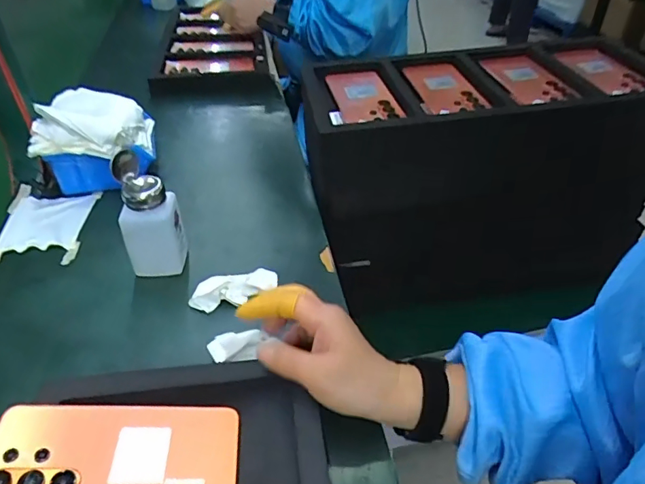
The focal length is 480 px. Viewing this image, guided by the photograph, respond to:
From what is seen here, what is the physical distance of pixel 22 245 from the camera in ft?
1.827

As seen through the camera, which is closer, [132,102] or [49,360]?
[49,360]

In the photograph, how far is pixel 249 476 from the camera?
13.58 inches

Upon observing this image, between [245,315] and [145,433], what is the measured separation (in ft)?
0.371

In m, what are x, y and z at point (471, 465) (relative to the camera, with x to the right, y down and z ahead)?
(0.112, 0.168, 0.363)

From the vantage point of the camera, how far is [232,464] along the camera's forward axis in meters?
0.350

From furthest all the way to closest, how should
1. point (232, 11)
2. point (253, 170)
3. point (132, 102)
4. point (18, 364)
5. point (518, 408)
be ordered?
point (232, 11) > point (253, 170) > point (132, 102) > point (18, 364) > point (518, 408)

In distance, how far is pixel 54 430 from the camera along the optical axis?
34.9 cm

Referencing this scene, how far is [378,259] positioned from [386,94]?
0.761 ft

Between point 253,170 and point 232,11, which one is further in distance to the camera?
point 232,11

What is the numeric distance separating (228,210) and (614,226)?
0.572 meters

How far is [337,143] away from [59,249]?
0.342 m

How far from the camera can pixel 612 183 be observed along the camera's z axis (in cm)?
65.1

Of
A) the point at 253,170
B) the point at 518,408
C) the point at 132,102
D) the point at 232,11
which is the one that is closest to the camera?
the point at 518,408

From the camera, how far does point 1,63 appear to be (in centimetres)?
56.0

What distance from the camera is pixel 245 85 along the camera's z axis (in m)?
0.893

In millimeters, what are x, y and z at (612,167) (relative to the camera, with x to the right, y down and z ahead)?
(380, -98, 632)

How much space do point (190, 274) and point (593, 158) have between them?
20.06 inches

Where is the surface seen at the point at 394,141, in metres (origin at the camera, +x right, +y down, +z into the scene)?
(0.084, -0.117, 0.565)

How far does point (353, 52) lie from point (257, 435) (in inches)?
30.07

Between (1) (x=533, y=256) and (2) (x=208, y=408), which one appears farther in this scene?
(1) (x=533, y=256)

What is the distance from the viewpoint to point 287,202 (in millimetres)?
647

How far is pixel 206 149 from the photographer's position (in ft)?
2.492
